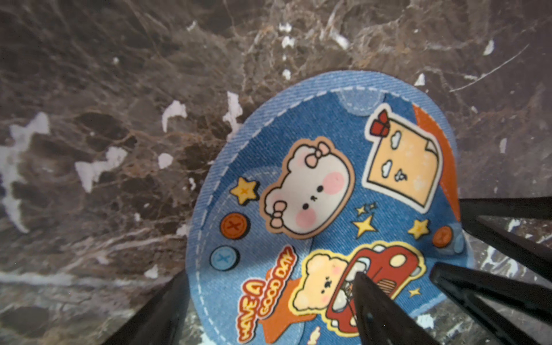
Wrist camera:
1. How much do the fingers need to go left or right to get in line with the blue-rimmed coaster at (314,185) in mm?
Right 21 millimeters.
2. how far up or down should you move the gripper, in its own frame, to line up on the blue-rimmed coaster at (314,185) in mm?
Up 39 millimeters.
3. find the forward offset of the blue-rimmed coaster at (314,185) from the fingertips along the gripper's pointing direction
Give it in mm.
21 millimeters.
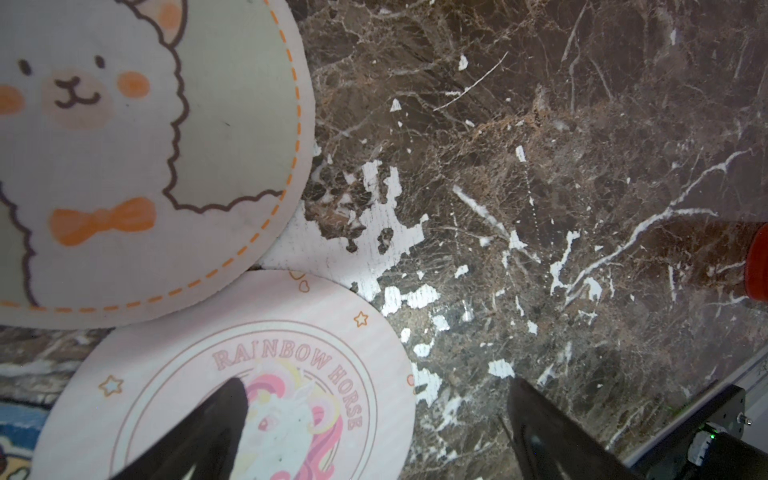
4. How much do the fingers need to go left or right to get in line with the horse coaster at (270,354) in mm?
Left 56 millimeters.
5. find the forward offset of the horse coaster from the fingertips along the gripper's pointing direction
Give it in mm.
38 millimeters.
